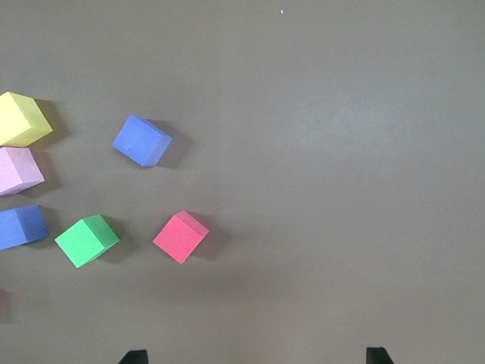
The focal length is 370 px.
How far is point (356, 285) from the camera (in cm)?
68.1
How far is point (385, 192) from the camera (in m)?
0.66
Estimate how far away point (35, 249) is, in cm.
66.9
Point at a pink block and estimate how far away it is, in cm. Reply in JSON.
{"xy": [8, 171], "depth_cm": 58.8}
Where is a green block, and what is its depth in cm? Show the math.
Location: (90, 237)
Edge pixels: (75, 224), (99, 255)
Size in pixels = √((99 − 75)² + (255 − 224)²) = 39 px
True size ≈ 6.4 cm
Depth = focal length × true size / size in pixels = 370 × 6.4 / 39 = 60.7 cm
